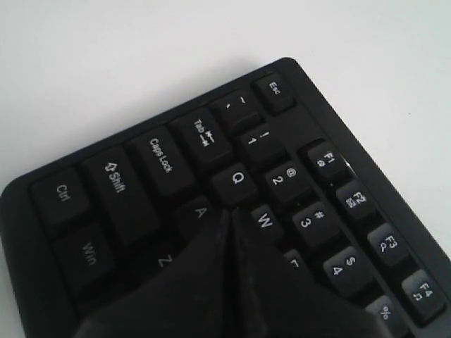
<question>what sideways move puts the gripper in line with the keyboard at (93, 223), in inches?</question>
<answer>1.9 inches left</answer>
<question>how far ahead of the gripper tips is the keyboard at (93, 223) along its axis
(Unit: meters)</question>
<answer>0.008 meters</answer>
